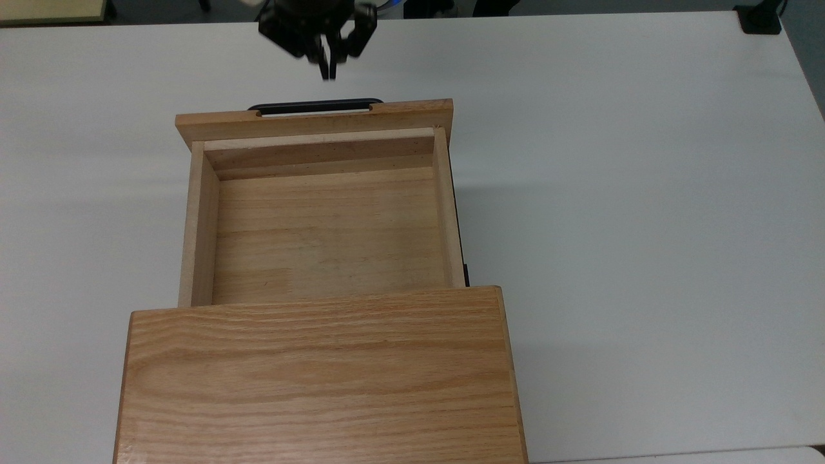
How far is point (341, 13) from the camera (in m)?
0.601
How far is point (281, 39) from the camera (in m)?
0.634
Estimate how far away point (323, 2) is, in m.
0.559
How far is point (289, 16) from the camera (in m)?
0.605
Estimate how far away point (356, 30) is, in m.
0.636
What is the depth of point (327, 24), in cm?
60.5
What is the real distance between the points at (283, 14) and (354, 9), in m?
0.074
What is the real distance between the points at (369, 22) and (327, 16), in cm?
4.5
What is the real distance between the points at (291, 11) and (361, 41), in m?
0.094
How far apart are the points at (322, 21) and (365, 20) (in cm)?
4.7
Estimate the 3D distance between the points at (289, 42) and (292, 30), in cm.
2.0
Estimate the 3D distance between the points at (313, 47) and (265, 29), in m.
0.055
